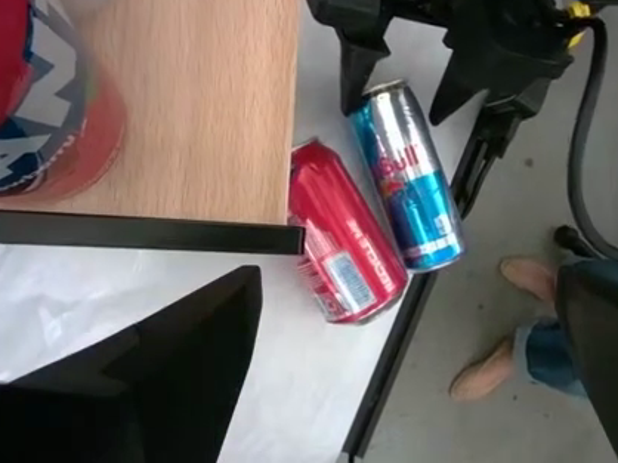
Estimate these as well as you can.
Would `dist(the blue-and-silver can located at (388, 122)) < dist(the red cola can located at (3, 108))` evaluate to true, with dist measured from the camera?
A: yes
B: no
B

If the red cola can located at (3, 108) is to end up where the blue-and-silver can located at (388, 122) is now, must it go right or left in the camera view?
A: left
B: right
B

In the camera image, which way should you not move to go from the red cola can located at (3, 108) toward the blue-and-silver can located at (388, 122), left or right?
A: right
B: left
B

